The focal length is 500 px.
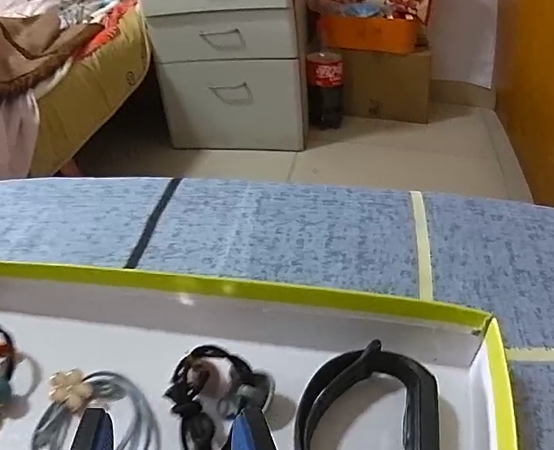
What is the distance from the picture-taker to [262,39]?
1198 millimetres

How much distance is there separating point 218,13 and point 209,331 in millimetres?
1108

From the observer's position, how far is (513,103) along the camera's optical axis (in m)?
1.333

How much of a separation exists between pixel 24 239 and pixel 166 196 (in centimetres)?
9.5

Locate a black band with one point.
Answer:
(375, 432)

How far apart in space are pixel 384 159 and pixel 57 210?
45.04 inches

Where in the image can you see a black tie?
(213, 395)

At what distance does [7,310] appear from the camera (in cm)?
23.5

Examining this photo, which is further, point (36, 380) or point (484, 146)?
point (484, 146)

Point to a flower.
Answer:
(123, 413)

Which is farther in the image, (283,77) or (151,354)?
(283,77)

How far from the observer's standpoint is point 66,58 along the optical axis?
997mm

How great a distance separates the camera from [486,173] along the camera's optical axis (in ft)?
4.261

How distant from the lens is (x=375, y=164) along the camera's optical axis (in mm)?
1334

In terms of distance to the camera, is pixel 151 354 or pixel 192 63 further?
pixel 192 63

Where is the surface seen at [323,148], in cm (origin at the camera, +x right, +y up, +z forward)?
(13.4, 21.4, 139.7)

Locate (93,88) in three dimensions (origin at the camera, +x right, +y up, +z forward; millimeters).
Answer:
(-395, 317, 1041)

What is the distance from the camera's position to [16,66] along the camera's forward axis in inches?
36.27

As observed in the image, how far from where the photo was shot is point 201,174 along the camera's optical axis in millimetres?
1321

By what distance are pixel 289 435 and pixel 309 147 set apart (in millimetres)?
1265
